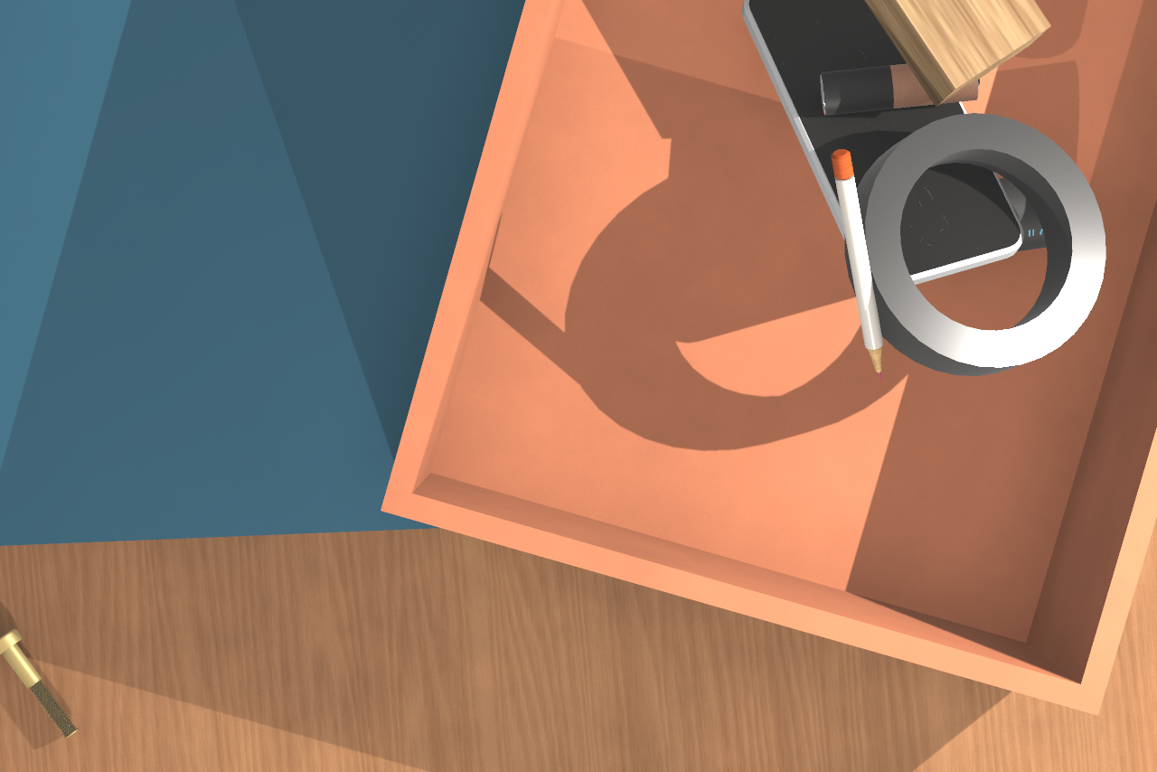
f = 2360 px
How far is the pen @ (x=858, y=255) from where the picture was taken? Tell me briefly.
Somewhere near 94.6 cm.
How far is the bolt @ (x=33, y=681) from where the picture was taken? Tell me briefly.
Somewhere near 106.0 cm.
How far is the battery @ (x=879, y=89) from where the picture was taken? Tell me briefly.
Somewhere near 99.5 cm.
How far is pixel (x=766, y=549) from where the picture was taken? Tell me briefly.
Somewhere near 106.5 cm.
